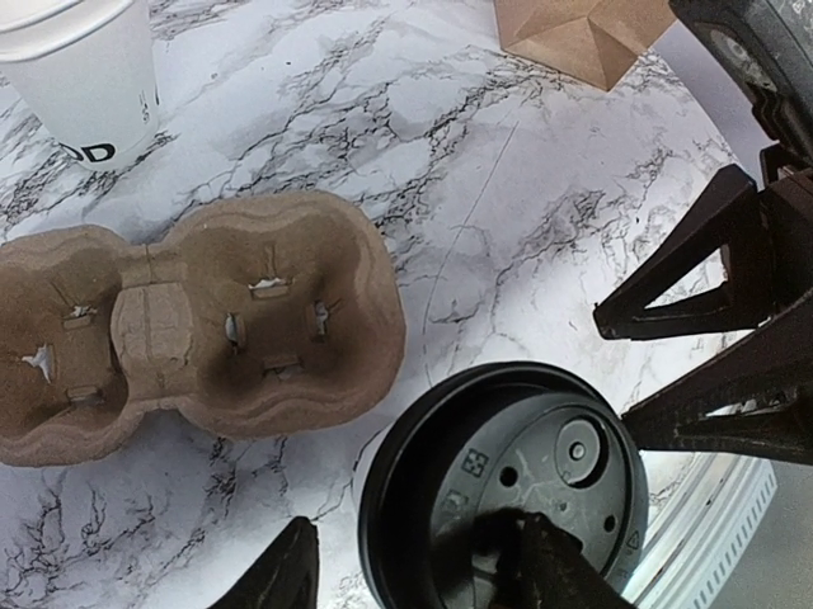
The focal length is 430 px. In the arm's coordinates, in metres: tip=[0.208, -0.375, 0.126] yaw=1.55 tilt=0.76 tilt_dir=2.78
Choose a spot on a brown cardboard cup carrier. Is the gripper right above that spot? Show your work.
Brown cardboard cup carrier: at (255, 324)
Going straight down, the gripper lands at: (418, 535)
Error right in the picture ≈ -0.049 m
Error up in the picture ≈ 0.077 m
Picture right, in the arm's axes = (cos(yaw), sin(yaw)) = (cos(1.55), sin(1.55)) = (0.021, 1.000)
Picture up, in the arm's axes = (-sin(yaw), cos(yaw)) = (-1.000, 0.021)
Move = error right × picture right + error up × picture up = -0.049 × (0.021, 1.000) + 0.077 × (-1.000, 0.021) = (-0.078, -0.047) m
New position = tip + move = (0.208, -0.375) + (-0.078, -0.047) = (0.130, -0.422) m
Length of the move = √((-0.078)² + (-0.047)²) = 0.091 m
Lined up (within 0.02 m)? 0.091 ≥ 0.02, so no
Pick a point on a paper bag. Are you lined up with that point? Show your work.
Paper bag: at (588, 38)
Going straight down, the gripper lands at: (418, 535)
Error right in the picture ≈ 0.190 m
Error up in the picture ≈ 0.346 m
Picture right, in the arm's axes = (cos(yaw), sin(yaw)) = (cos(1.55), sin(1.55)) = (0.021, 1.000)
Picture up, in the arm's axes = (-sin(yaw), cos(yaw)) = (-1.000, 0.021)
Move = error right × picture right + error up × picture up = 0.190 × (0.021, 1.000) + 0.346 × (-1.000, 0.021) = (-0.342, 0.197) m
New position = tip + move = (0.208, -0.375) + (-0.342, 0.197) = (-0.134, -0.178) m
Length of the move = √((-0.342)² + 0.197²) = 0.395 m
Lined up (within 0.02 m)? 0.395 ≥ 0.02, so no
